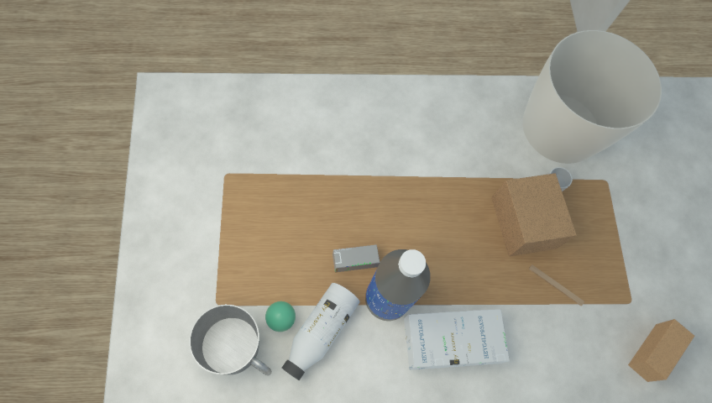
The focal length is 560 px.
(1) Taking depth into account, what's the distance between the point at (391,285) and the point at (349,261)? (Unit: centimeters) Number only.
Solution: 15
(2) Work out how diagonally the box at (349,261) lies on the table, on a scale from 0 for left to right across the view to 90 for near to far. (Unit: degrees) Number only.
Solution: 9
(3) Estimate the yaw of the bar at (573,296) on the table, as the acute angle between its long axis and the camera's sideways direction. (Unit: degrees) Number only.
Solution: 36
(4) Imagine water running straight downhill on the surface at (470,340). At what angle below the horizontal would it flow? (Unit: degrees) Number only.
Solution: 0
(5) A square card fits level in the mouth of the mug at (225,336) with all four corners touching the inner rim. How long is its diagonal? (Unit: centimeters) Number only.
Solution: 9
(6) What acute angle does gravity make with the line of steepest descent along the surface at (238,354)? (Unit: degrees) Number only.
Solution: 90
